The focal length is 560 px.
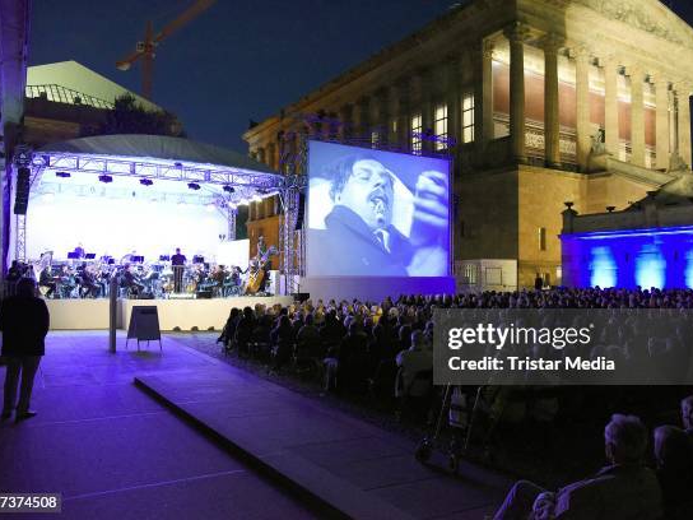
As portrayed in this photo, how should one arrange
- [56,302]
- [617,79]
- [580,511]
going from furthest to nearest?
[617,79], [56,302], [580,511]

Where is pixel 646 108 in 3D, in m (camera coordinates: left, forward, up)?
(-23.78, 44.07, 11.97)

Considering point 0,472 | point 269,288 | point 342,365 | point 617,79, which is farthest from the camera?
point 617,79

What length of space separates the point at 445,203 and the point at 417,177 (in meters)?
1.86

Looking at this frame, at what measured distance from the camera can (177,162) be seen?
64.5 feet

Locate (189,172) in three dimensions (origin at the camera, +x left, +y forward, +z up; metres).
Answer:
(6.10, 22.10, 3.39)

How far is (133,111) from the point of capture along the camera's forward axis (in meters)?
52.9

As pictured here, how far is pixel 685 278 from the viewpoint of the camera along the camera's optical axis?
23616mm

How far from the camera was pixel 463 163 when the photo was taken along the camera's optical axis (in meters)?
35.7

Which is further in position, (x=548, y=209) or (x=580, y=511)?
(x=548, y=209)

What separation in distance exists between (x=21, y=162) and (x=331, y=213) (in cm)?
1005

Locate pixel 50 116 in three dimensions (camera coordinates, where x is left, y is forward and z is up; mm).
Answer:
(24723, 47906, 11973)

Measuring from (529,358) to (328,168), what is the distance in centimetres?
1596

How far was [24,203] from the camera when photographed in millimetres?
17213

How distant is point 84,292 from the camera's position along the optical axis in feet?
64.1

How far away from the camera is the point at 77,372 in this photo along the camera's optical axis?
995 centimetres

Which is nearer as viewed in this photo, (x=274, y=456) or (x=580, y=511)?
(x=580, y=511)

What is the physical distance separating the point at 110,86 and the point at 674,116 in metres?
52.9

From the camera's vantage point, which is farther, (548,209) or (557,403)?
(548,209)

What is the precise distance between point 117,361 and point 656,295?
12.9 m

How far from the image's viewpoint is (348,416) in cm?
694

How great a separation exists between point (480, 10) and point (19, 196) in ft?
89.5

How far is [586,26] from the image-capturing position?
114 feet
